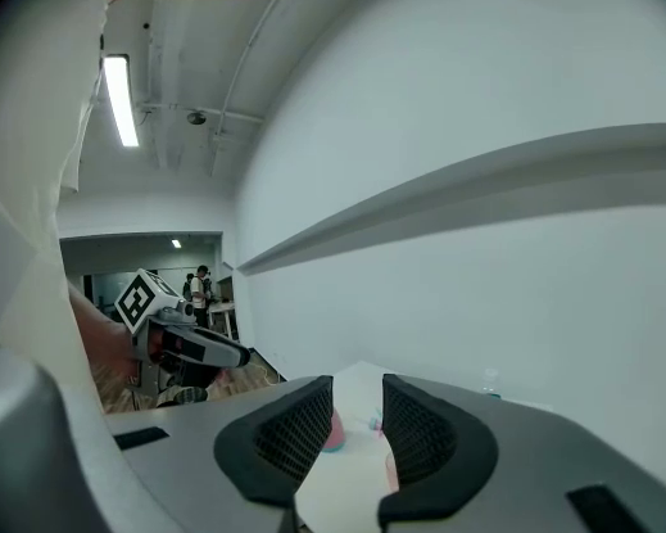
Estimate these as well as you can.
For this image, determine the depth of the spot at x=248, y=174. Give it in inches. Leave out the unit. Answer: 97.6
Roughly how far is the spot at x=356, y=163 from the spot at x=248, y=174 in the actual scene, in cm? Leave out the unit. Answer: 226.1
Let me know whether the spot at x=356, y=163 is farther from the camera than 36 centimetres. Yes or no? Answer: Yes.
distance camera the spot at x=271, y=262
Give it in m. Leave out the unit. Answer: 2.164
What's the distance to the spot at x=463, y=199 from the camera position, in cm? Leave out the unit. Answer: 57.5
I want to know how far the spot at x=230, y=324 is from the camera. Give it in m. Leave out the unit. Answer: 3.920
